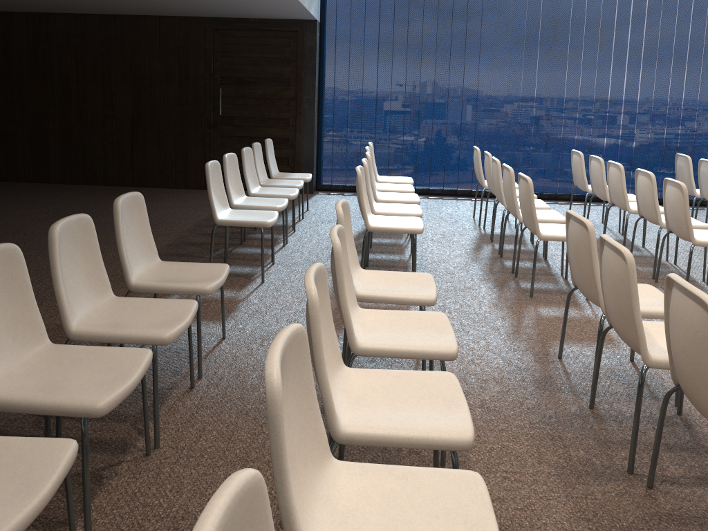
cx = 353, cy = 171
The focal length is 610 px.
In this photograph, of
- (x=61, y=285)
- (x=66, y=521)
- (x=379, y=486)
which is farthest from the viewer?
(x=61, y=285)

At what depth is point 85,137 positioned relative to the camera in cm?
881

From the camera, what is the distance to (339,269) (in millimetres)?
2413

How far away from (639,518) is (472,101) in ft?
22.7

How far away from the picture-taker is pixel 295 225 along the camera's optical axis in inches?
263

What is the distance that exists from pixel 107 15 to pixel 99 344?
20.8ft

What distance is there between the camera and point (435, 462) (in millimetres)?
2310

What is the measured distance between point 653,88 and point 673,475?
7.20 metres

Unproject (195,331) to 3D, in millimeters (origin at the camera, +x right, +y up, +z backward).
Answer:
(-969, -975, -3700)

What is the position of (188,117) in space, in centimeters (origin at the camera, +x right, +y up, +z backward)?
(-237, 77, -869)

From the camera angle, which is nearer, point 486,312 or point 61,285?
point 61,285

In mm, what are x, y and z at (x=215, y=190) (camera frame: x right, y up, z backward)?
(-1124, -151, -4914)

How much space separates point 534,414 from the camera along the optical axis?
2858mm

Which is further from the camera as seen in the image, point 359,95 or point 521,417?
point 359,95

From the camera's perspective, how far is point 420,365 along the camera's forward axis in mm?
3336

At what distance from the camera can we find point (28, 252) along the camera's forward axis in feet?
17.4

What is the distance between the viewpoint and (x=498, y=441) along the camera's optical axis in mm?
2624

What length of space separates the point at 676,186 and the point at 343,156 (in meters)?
5.03

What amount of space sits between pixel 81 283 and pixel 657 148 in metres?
8.14

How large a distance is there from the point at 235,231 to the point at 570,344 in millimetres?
3703

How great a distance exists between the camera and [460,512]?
1496 millimetres

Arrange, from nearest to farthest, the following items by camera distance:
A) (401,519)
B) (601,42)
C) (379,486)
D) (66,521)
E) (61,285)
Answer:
1. (401,519)
2. (379,486)
3. (66,521)
4. (61,285)
5. (601,42)

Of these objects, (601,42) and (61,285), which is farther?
(601,42)
